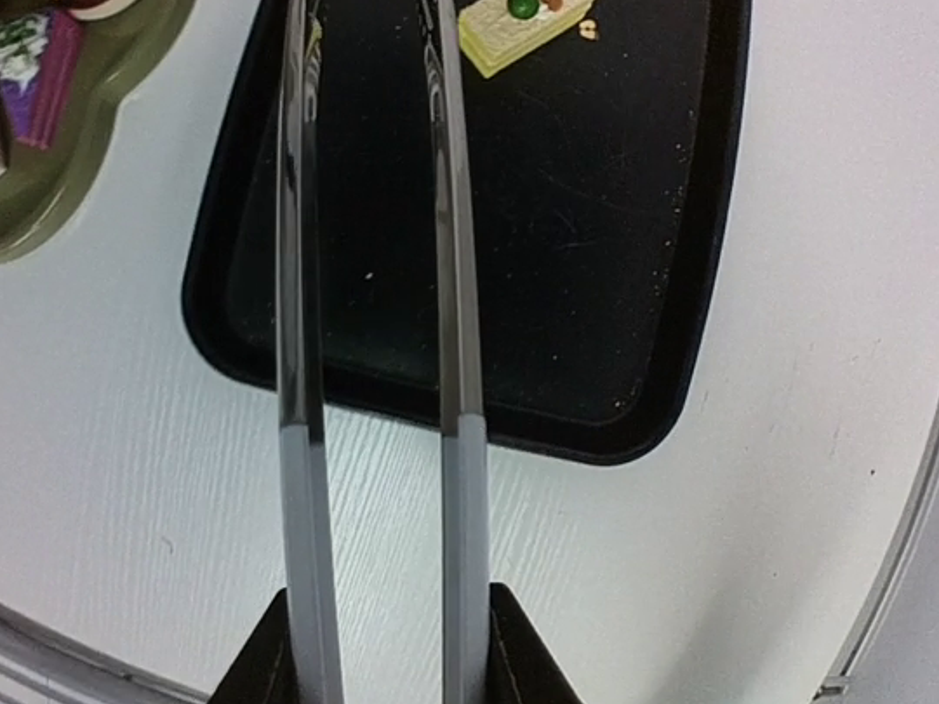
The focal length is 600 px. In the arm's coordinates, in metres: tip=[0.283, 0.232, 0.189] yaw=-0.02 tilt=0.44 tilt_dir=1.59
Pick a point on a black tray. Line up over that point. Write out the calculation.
Black tray: at (602, 143)
Spot straight below the gripper: (403, 420)
Error right in the image ≈ 0.101 m
Error up in the image ≈ 0.130 m
Image right, in the arm's axes = (cos(yaw), sin(yaw)) = (cos(-0.02), sin(-0.02)) = (1.000, -0.020)
Image up, in the arm's axes = (-sin(yaw), cos(yaw)) = (0.020, 1.000)
Move = error right × image right + error up × image up = 0.101 × (1.000, -0.020) + 0.130 × (0.020, 1.000) = (0.104, 0.128) m
Goal = tip + move = (0.283, 0.232) + (0.104, 0.128) = (0.387, 0.360) m
Distance to move = √(0.104² + 0.128²) = 0.165 m
Lined up before moving (within 0.02 m)? 0.165 ≥ 0.02, so no
